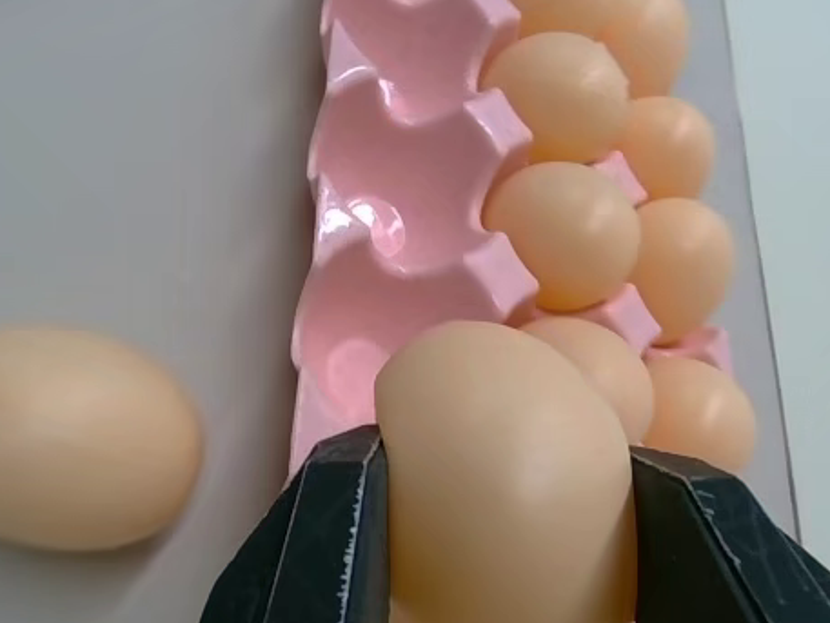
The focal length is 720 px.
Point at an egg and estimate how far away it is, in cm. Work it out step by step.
Location: (46, 435)
Endpoints: (39, 547), (55, 330)
Size in the image = sqrt((55 - 39)**2 + (547 - 330)**2) = 218 px
Physical size ~ 3.6 cm
Distance = focal length * physical size / size in the image = 720 * 3.6 / 218 = 11.9 cm
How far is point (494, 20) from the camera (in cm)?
20.4
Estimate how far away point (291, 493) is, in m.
0.077
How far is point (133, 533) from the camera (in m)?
0.126
